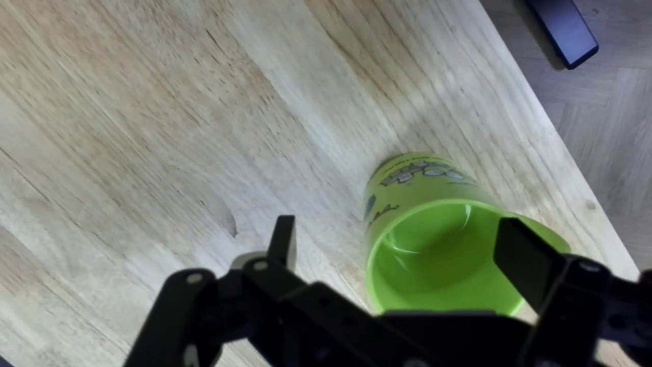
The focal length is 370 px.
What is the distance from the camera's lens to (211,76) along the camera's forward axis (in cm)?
25.9

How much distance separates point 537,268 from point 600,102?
39.69 inches

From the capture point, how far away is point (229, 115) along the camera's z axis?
0.268 meters

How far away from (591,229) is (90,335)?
1.420 ft

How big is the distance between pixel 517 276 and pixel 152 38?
0.259 metres

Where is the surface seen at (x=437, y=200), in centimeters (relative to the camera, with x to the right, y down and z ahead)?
(5.3, 0.7, 18.2)

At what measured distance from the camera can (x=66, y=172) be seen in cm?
29.0

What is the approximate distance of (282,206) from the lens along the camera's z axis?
0.288m

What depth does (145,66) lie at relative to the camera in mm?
260

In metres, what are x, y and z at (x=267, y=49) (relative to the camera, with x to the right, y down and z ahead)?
(-0.041, -0.092, 0.252)

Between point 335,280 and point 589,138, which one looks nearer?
point 335,280

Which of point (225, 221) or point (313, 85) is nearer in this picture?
point (313, 85)

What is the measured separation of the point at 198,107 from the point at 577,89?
0.962m

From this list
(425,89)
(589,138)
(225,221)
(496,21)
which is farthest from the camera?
(589,138)

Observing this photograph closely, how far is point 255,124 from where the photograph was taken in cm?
26.9

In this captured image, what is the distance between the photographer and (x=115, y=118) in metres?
0.273

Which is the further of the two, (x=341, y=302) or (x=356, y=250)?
(x=356, y=250)

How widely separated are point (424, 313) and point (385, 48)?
19.5 cm

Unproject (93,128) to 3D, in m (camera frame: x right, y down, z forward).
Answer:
(-0.173, -0.043, 0.277)

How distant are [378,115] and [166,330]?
0.676 feet

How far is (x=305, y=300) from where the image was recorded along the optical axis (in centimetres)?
9.1

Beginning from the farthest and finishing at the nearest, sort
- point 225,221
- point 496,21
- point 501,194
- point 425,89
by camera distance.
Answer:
point 496,21 → point 225,221 → point 501,194 → point 425,89

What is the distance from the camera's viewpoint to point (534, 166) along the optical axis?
0.874 feet
